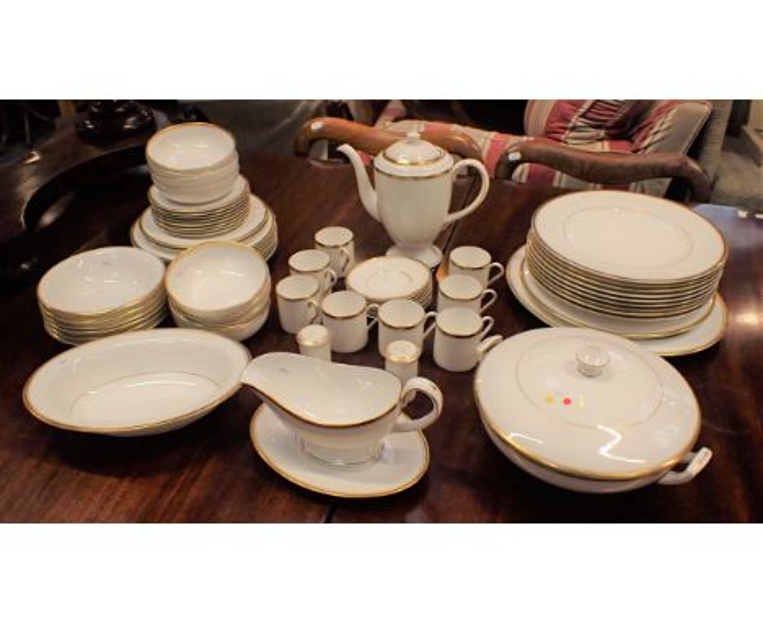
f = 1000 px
Length of the gravy boat at column 338, row 405 (longest side)? [inches] Just the number.
8.2
The length of the lidded tureen at column 589, row 410 is what? [inches] Just the number.
9.9
I need the actual distance from the gravy boat at column 338, row 405 to the lidded tureen at column 589, row 410, not the on-screen one. [inches] Just the number.
10.4
